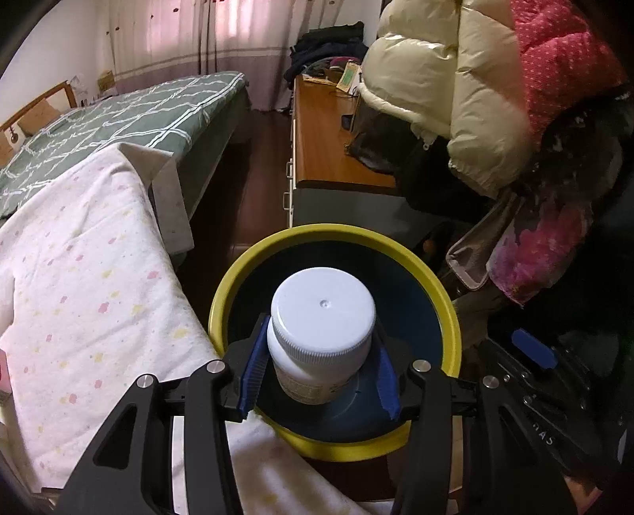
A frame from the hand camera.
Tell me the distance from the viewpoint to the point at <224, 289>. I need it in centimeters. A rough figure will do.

20 cm

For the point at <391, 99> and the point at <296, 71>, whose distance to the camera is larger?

the point at <296, 71>

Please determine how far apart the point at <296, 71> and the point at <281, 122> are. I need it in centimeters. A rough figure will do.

68 cm

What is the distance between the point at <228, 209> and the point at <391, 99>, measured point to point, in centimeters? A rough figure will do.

129 cm

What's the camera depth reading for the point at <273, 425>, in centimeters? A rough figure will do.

14 cm

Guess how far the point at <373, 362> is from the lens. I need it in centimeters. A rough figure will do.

9 cm

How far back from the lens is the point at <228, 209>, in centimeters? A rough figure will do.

139 cm

